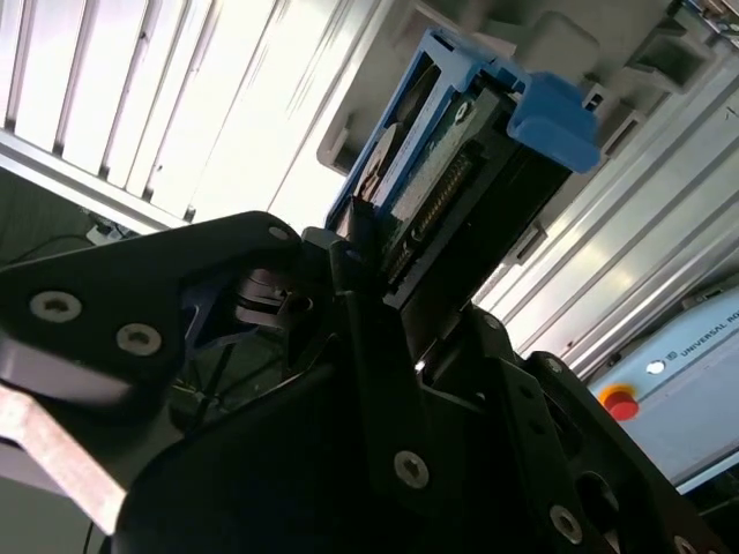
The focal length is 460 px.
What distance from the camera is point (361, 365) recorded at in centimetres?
7.9

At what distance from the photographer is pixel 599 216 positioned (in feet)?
1.333

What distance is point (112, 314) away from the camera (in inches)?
2.78

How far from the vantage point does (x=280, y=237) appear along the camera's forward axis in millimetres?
109

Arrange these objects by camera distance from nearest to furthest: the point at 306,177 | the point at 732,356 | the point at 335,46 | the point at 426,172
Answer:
the point at 426,172
the point at 335,46
the point at 306,177
the point at 732,356

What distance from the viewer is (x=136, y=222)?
0.428 m

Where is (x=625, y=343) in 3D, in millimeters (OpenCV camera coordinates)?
(270, 72, 475)

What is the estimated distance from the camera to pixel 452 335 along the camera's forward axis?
4.97 inches

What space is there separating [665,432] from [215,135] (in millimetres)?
553

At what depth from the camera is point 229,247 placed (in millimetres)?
97

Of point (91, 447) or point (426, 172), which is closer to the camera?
point (91, 447)

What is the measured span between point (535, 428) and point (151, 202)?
16.25 inches

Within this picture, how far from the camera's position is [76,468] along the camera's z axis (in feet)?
0.204

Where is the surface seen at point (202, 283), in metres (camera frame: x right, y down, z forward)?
(-0.032, 0.002, 0.089)

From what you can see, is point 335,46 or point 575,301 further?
point 575,301

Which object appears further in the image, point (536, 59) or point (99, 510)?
point (536, 59)

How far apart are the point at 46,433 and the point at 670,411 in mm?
568

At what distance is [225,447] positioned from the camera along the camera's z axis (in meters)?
0.063

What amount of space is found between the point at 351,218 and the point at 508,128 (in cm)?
6.2

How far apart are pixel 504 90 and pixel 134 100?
1.169ft

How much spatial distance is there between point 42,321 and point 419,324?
0.084 meters

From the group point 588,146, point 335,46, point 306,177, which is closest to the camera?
point 588,146

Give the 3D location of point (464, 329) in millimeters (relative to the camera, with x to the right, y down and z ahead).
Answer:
(26, 15, 123)
